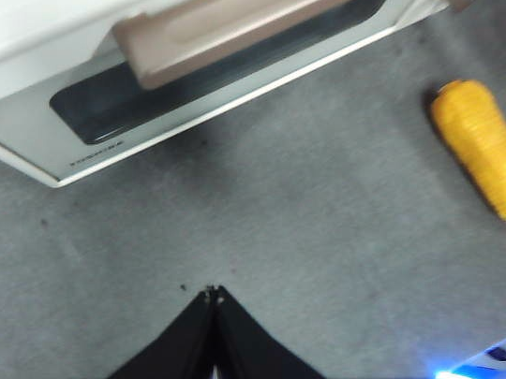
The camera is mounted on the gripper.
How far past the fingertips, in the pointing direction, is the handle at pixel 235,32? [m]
0.079

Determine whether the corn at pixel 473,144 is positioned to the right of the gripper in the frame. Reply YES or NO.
YES

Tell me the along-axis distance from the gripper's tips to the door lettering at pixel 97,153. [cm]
18.4

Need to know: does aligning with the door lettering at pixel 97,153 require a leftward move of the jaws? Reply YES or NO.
YES

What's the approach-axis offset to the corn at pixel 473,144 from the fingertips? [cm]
23.7

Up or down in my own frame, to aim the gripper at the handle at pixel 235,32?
up

